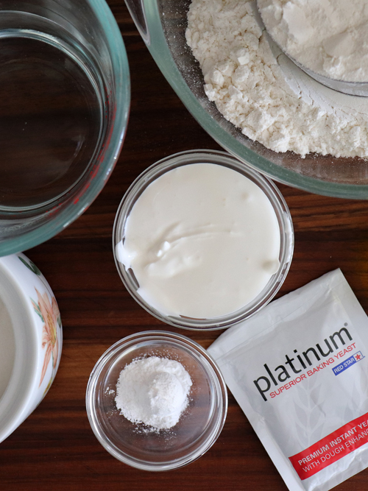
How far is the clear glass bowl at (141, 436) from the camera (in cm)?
40.9
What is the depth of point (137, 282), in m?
0.397
